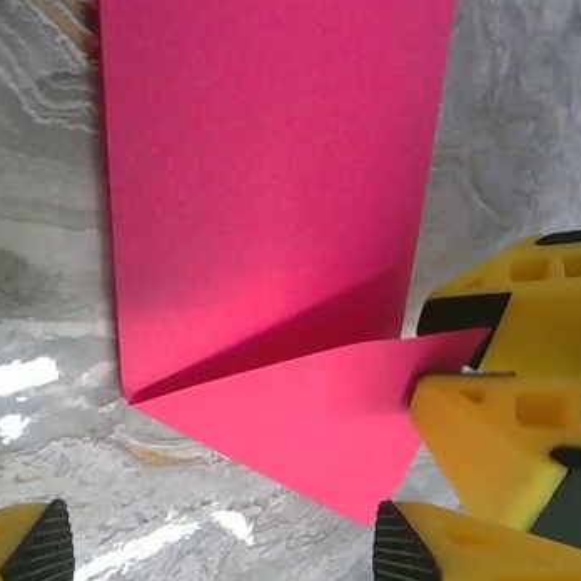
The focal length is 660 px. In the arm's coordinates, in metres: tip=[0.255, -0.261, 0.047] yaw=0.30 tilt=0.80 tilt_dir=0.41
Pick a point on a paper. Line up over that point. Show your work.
Paper: at (277, 22)
Going straight down, the gripper lands at: (79, 438)
Offset right in the image ≈ 0.047 m
Offset up in the image ≈ 0.069 m
Image right, in the arm's axes = (cos(yaw), sin(yaw)) = (cos(0.30), sin(0.30)) = (0.955, 0.296)
Image up, in the arm's axes = (-sin(yaw), cos(yaw)) = (-0.296, 0.955)
Move = offset right × image right + offset up × image up = 0.047 × (0.955, 0.296) + 0.069 × (-0.296, 0.955) = (0.024, 0.080) m
Goal = tip + move = (0.255, -0.261) + (0.024, 0.080) = (0.279, -0.181) m
Length of the move = √(0.024² + 0.080²) = 0.084 m
Lined up to begin with (within 0.02 m)? 0.084 ≥ 0.02, so no
